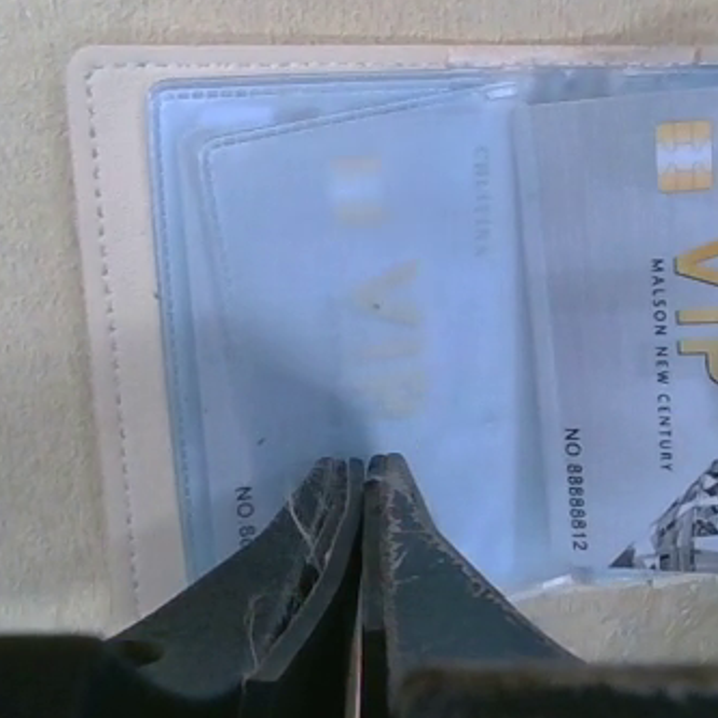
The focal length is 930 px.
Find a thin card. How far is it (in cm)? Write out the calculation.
Pixel: (693, 190)
Edge pixels: (694, 91), (694, 570)
Size in the image = 570 - 91 = 479 px
Actual size ~ 8.4 cm
Depth = focal length * actual size / size in the image = 930 * 8.4 / 479 = 16.3 cm
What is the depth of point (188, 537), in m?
0.161
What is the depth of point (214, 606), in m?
0.083
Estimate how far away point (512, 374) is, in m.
0.163
